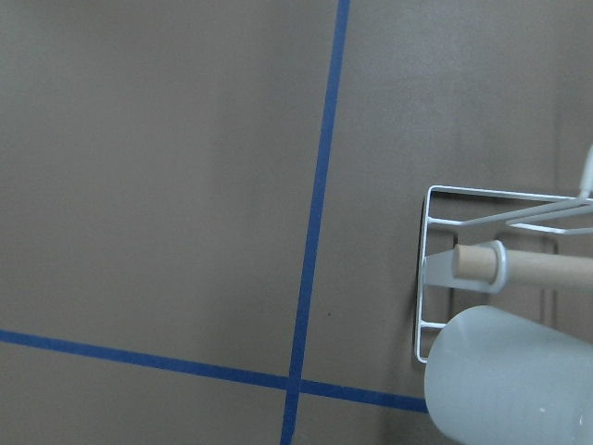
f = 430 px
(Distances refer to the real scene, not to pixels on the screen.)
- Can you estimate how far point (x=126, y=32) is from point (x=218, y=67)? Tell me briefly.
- Around 9.7 cm.
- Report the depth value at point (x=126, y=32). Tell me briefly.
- Looks like 39.4 cm.
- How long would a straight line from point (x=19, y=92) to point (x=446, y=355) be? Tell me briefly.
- Estimated: 42.6 cm.
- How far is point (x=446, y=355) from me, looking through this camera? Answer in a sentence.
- I'd say 22.0 cm.
